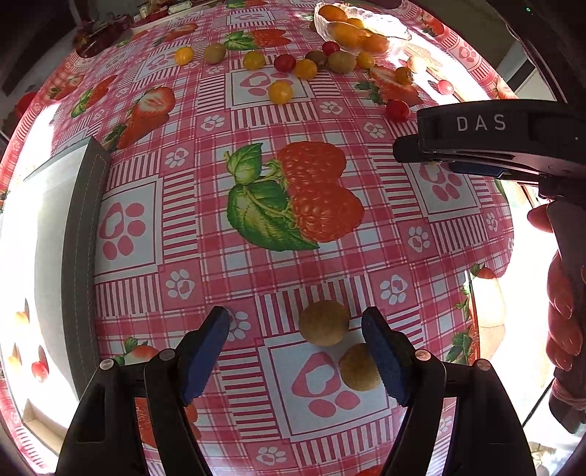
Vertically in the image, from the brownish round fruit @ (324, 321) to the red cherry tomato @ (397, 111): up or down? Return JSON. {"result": "up"}
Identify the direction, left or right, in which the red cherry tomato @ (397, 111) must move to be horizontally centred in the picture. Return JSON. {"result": "left"}
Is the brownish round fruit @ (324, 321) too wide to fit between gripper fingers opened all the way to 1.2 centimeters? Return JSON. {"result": true}
